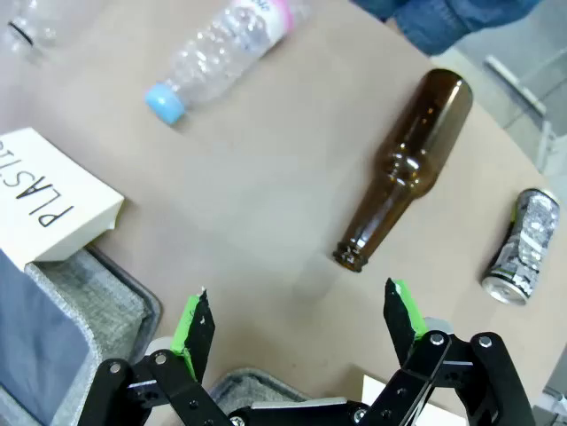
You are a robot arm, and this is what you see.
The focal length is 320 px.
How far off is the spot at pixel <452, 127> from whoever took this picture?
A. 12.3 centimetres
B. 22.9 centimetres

B.

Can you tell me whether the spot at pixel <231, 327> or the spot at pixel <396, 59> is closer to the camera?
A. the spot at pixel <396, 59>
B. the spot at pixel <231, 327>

B.

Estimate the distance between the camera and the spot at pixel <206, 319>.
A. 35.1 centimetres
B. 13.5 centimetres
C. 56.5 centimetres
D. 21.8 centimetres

B.

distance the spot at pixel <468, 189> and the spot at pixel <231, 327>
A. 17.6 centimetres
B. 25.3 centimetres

B.

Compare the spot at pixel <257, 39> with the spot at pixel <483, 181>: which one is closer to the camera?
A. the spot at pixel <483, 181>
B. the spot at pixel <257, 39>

B.

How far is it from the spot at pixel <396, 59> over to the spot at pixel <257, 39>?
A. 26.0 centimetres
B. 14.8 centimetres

B.

